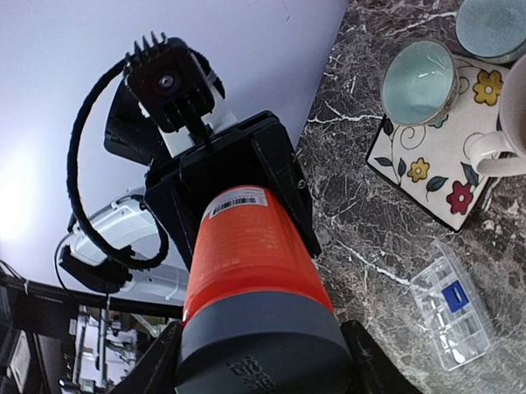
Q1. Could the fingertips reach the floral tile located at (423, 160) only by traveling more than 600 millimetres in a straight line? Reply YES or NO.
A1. NO

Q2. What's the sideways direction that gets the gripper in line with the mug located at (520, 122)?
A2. right

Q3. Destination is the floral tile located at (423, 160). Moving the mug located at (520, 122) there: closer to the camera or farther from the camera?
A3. farther

